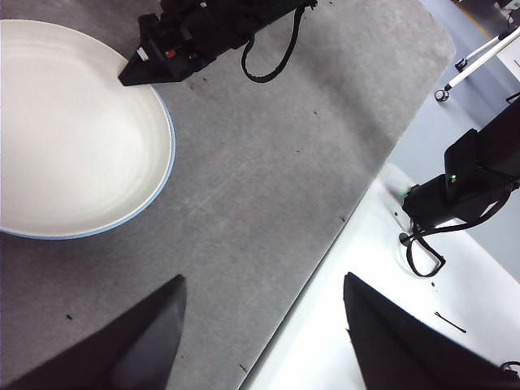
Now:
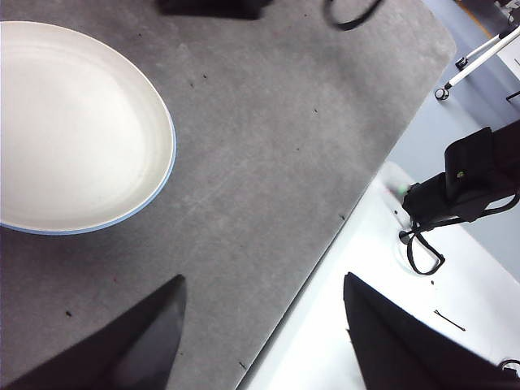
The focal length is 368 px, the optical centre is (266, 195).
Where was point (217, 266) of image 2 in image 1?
[217, 268]
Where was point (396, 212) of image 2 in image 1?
[396, 214]
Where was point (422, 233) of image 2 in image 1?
[422, 235]
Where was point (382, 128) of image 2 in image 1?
[382, 130]
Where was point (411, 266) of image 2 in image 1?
[411, 268]
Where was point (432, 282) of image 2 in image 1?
[433, 284]
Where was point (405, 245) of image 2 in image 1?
[405, 247]
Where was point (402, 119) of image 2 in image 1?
[402, 121]
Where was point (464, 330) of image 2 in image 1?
[464, 331]
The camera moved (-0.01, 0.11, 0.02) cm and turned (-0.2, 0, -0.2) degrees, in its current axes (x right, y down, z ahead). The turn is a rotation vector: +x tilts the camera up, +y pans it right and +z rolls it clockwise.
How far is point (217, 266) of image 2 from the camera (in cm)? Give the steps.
Same point in image 1: (217, 268)
Lens distortion: small
Corrected for the turn = (217, 268) rotated by (0.2, 0, 0.2) degrees = (217, 266)
Disparity in x = 217 - 217 = 0 px, too small to triangulate
Depth ≈ 37.4 cm
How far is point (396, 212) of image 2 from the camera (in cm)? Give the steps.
Same point in image 1: (396, 214)
Lens distortion: small
Corrected for the turn = (396, 214) rotated by (0.2, 0, 0.2) degrees = (396, 213)
Disparity in y = 213 - 212 = 1 px, too small to triangulate
Depth ≈ 52.4 cm
